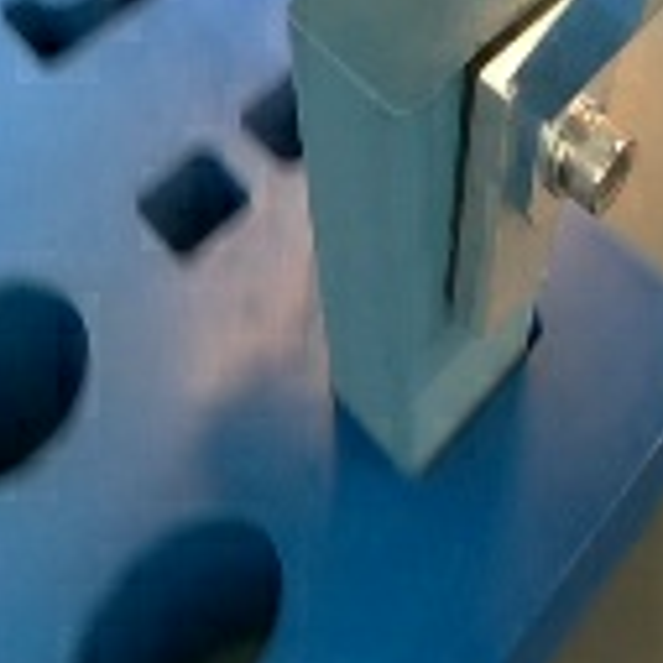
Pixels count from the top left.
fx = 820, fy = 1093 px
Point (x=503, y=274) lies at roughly 0.135 m from the camera.
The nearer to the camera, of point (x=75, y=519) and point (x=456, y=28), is point (x=456, y=28).
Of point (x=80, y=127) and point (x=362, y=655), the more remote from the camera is point (x=80, y=127).
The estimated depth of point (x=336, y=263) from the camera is 0.148 m.
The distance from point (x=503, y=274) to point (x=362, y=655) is 0.058 m.
